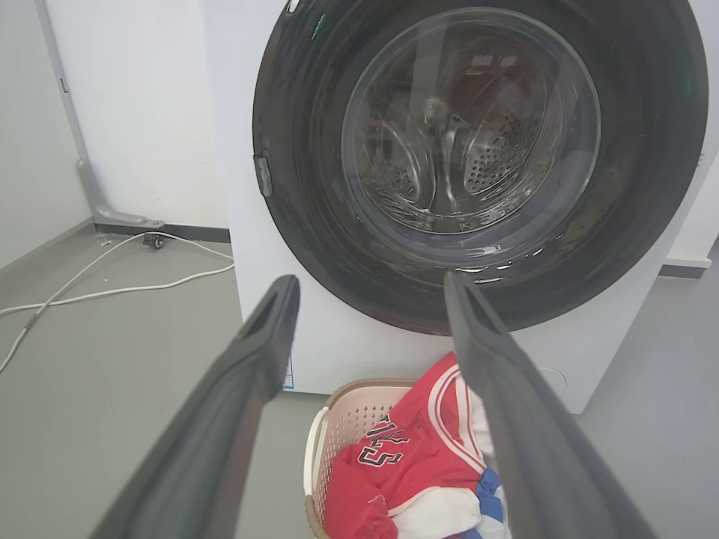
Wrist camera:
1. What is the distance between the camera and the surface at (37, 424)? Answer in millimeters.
671 mm or so.
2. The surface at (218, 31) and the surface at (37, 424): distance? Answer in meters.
0.730 m
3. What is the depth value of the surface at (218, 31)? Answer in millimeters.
About 394 mm from the camera.
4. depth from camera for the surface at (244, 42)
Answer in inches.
The depth is 15.6 in.
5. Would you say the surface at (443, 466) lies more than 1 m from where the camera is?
No
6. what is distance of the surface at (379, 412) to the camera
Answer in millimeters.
Depth: 581 mm.
